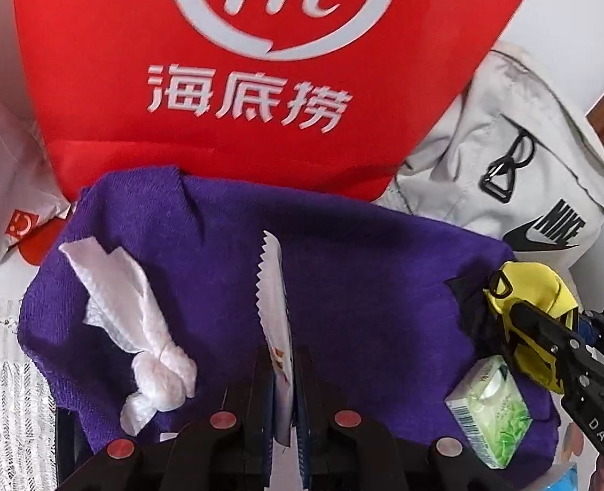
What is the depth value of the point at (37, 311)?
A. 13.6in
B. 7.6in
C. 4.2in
C.
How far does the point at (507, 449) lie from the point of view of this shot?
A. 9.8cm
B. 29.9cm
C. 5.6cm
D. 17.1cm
D.
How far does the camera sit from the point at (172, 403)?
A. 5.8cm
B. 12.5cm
B.
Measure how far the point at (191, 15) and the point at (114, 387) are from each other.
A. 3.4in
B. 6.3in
B.
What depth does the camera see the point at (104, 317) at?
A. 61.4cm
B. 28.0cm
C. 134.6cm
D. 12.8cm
D.
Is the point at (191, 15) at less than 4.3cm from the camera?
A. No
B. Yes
A.
